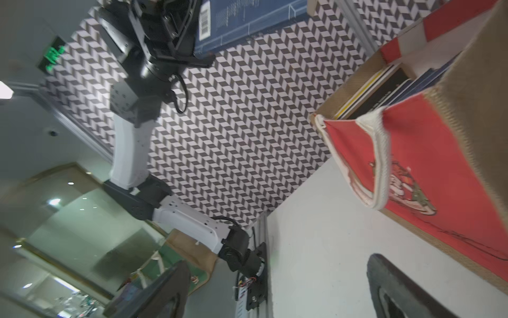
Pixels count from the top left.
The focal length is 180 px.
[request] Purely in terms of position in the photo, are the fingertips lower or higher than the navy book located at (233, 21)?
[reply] In the photo, the fingertips appear lower than the navy book located at (233, 21).
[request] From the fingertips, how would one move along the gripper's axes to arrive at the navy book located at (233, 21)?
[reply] 0.031 m to the left, 0.129 m up and 0.166 m forward to get there.
